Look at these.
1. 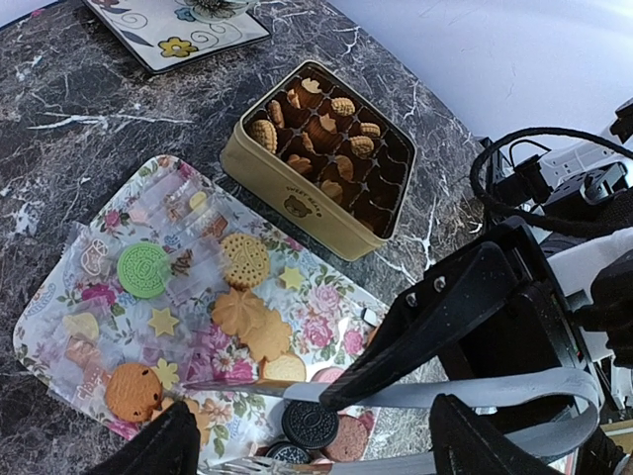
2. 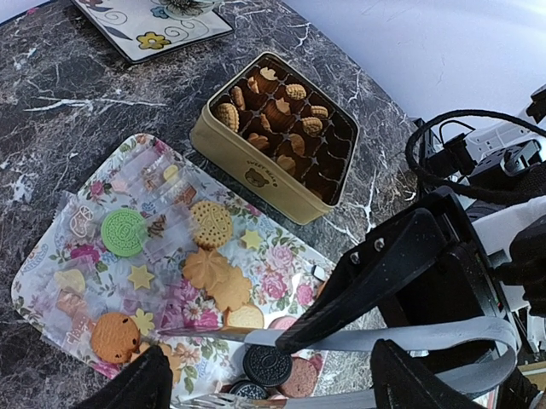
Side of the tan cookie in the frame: left.
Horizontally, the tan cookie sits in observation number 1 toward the left.
